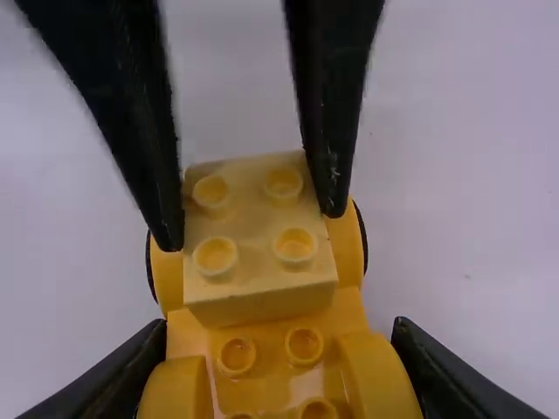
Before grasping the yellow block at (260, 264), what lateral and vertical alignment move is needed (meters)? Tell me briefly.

0.005 m to the left and 0.030 m up, roughly.

